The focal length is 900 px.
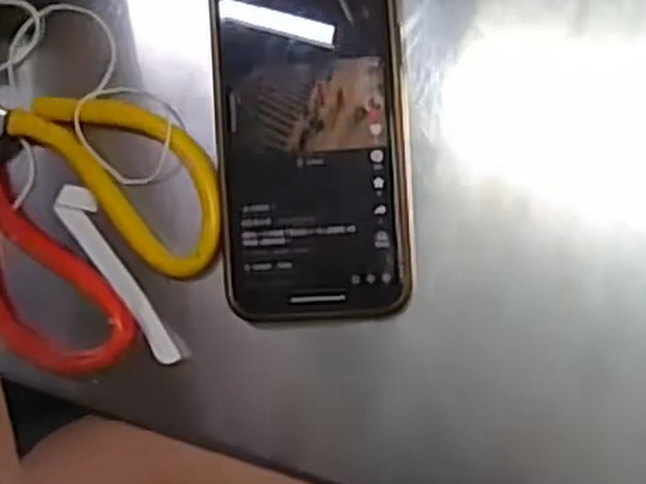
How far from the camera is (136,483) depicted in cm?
43.3

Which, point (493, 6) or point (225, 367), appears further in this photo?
point (225, 367)

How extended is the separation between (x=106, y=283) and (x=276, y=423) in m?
0.130

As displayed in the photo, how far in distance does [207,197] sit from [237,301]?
4.6cm

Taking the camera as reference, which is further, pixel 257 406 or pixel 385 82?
pixel 257 406

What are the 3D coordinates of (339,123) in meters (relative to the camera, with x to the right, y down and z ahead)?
(0.007, -0.049, 0.369)

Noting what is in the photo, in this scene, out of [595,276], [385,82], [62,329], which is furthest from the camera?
[62,329]

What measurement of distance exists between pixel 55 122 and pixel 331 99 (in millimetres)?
123

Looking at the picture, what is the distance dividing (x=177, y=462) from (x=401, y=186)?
185 millimetres

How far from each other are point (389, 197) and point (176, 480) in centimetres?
18.5

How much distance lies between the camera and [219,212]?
38.1cm

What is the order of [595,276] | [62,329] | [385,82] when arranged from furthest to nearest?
1. [62,329]
2. [595,276]
3. [385,82]

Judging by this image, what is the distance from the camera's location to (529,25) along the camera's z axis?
0.385 meters

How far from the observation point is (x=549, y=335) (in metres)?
0.466

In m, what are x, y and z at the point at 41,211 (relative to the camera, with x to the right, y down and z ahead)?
(-0.128, -0.014, 0.412)

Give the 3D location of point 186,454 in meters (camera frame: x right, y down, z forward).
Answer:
(-0.068, 0.106, 0.449)

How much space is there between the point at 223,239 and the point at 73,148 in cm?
7.9

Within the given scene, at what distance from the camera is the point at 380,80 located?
366 mm

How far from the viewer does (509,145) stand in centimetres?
42.2

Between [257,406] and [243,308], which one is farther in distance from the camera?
[257,406]

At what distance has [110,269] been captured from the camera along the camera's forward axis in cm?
39.6

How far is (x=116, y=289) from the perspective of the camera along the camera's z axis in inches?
15.45

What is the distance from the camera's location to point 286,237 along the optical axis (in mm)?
372
